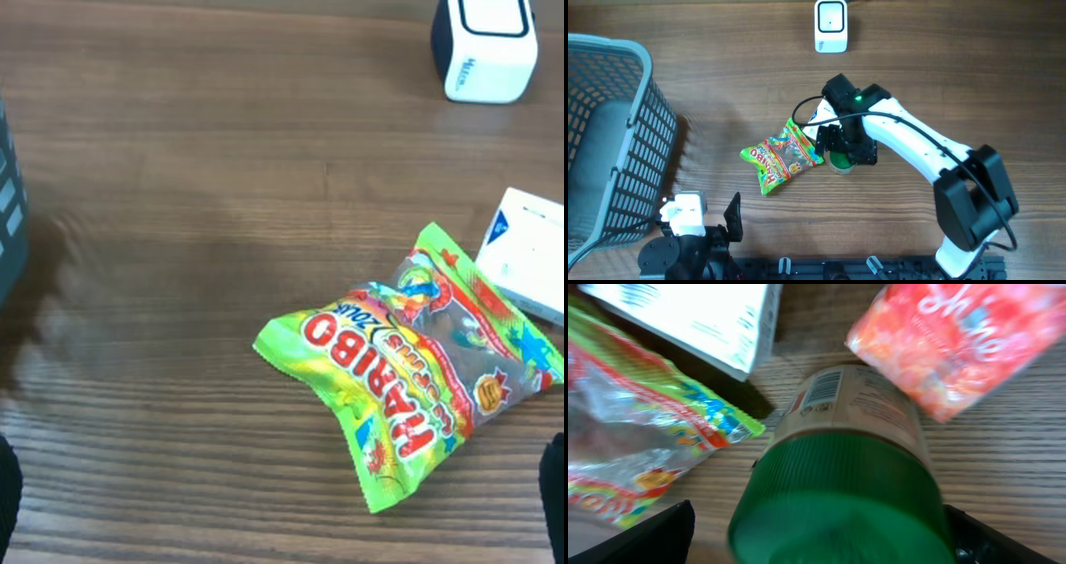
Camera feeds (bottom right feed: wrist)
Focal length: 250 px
Q: Is the green-lid jar at [856, 408] located at the right of the gripper, in this picture? Format: JSON
A: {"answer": true}
Q: Please report the distance between the lens and the green-lid jar at [856, 408]. Use inches. A rough figure will do. Format: JSON
A: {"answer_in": 3}
